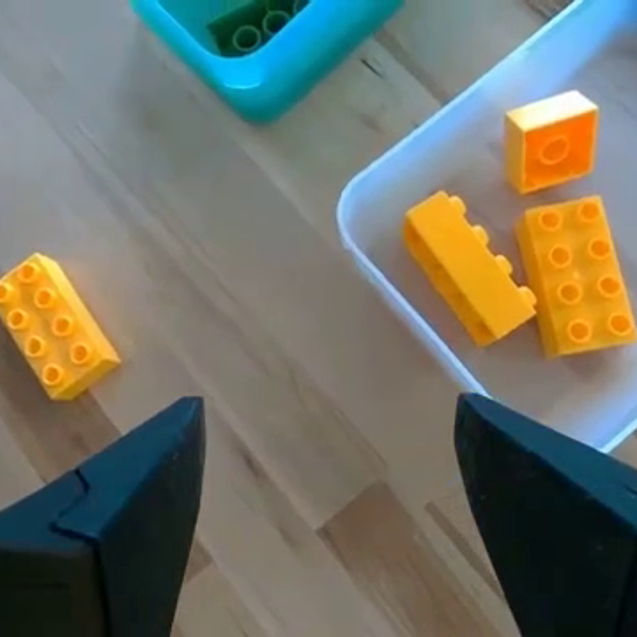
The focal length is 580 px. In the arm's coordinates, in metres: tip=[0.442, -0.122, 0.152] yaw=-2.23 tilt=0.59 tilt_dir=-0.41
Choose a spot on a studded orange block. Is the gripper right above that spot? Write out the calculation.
Studded orange block: pixel (48, 319)
Going straight down, the gripper lands at: (361, 432)
Gap right in the picture ~ -0.143 m
Gap up in the picture ~ 0.051 m
Picture right, in the arm's axes = (cos(yaw), sin(yaw)) = (cos(-2.23), sin(-2.23)) = (-0.612, -0.790)
Picture up, in the arm's axes = (-sin(yaw), cos(yaw)) = (0.790, -0.612)
Move = gap right * picture right + gap up * picture up = -0.143 * (-0.612, -0.790) + 0.051 * (0.790, -0.612) = (0.128, 0.082) m
Goal = tip + move = (0.442, -0.122) + (0.128, 0.082) = (0.570, -0.040) m
Distance to move = sqrt(0.128**2 + 0.082**2) = 0.152 m
Lined up (within 0.02 m)? 0.152 >= 0.02, so no
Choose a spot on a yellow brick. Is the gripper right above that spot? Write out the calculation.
Yellow brick: pixel (586, 321)
Going straight down, the gripper lands at: (361, 432)
Gap right in the picture ~ 0.093 m
Gap up in the picture ~ 0.044 m
Picture right, in the arm's axes = (cos(yaw), sin(yaw)) = (cos(-2.23), sin(-2.23)) = (-0.612, -0.790)
Picture up, in the arm's axes = (-sin(yaw), cos(yaw)) = (0.790, -0.612)
Move = gap right * picture right + gap up * picture up = 0.093 * (-0.612, -0.790) + 0.044 * (0.790, -0.612) = (-0.022, -0.100) m
Goal = tip + move = (0.442, -0.122) + (-0.022, -0.100) = (0.420, -0.222) m
Distance to move = sqrt((-0.022)**2 + (-0.100)**2) = 0.102 m
Lined up (within 0.02 m)? 0.102 >= 0.02, so no
